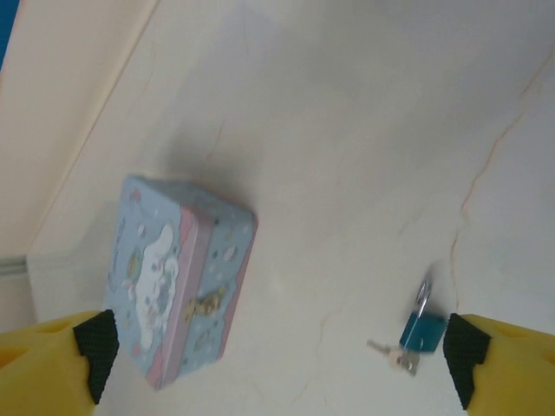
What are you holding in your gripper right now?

Nothing, it's empty

Does reaching the tin at (x=178, y=287) mean moving the hand left or right?

left

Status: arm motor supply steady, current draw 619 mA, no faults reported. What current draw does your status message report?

619 mA

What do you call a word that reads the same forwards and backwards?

A palindrome

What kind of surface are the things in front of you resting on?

They are on a pale, smooth surface with brownish, marble-like veins.

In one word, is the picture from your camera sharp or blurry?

Blurry

